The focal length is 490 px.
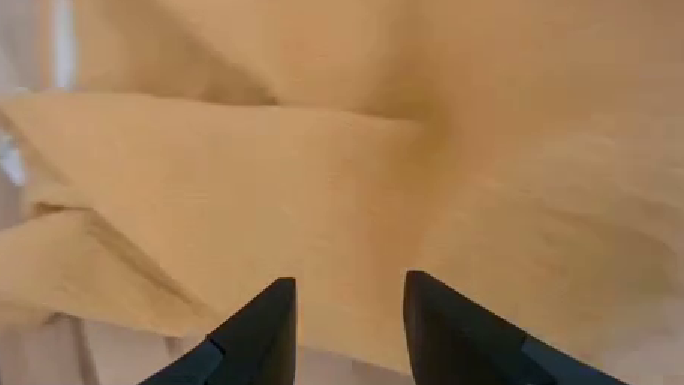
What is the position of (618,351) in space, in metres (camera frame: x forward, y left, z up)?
(0.190, -0.106, -0.061)

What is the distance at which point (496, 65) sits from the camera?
0.211m

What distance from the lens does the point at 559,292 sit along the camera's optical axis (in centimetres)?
19.4

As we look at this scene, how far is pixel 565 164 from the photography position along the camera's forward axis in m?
0.195

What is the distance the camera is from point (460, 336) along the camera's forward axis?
7.7 cm

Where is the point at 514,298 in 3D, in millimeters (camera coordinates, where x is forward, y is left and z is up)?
(196, -68, -43)

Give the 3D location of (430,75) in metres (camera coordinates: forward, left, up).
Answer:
(0.218, -0.038, 0.051)

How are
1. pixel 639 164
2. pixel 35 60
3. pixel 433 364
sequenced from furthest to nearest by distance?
pixel 35 60
pixel 639 164
pixel 433 364

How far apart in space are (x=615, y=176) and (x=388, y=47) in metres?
0.106

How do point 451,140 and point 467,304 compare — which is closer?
point 467,304

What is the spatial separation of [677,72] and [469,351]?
0.176 metres

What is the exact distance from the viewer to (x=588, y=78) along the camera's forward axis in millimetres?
201

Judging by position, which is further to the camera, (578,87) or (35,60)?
(35,60)

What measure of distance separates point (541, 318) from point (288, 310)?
14.2 cm

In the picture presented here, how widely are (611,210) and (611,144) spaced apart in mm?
26

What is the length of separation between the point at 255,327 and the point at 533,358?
0.042 m

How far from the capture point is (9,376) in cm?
26.5

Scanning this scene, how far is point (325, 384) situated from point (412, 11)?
173 millimetres

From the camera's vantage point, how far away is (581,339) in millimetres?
192

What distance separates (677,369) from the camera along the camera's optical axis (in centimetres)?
18.6

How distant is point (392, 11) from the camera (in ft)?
0.725

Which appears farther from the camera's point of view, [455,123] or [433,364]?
[455,123]

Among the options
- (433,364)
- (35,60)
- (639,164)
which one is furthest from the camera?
(35,60)
